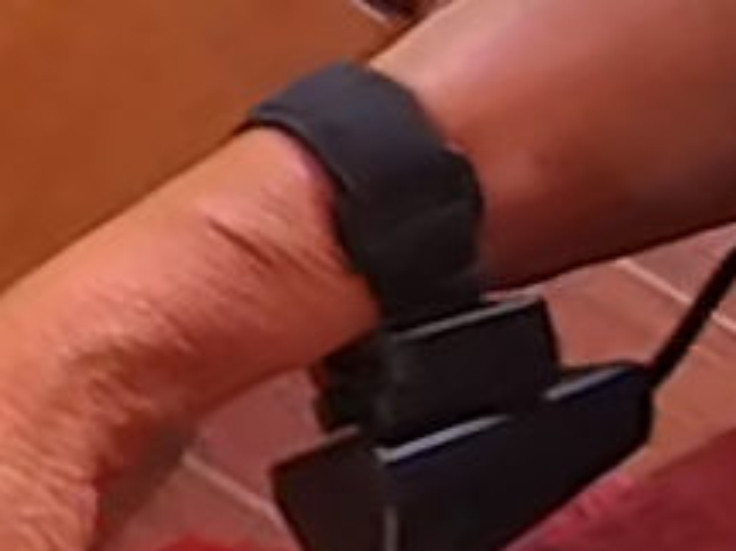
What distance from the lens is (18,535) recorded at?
308mm

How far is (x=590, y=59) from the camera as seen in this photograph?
1.181 ft

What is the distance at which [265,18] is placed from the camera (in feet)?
2.155

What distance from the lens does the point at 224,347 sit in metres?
0.334

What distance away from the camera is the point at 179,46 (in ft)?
2.147

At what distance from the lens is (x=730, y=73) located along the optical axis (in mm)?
368

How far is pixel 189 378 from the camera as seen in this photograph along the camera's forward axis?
333 millimetres

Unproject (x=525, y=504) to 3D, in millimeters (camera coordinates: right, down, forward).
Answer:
(28, 41, 360)

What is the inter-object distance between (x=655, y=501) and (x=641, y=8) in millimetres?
90

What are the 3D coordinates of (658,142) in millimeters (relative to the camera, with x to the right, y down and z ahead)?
(52, -24, 367)

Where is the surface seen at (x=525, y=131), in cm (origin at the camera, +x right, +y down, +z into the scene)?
(2.8, -2.6, 35.7)

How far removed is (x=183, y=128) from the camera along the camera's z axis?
64.5 cm

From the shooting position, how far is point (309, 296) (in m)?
0.342

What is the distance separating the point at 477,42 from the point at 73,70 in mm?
313
